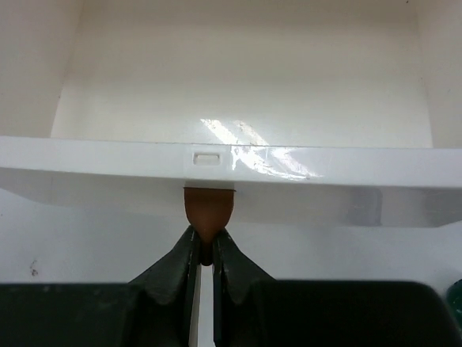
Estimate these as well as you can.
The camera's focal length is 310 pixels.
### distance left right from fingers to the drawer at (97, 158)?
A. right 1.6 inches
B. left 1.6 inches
B.

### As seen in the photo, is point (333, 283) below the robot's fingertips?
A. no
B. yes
B.

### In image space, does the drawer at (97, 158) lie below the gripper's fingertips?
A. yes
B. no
B.

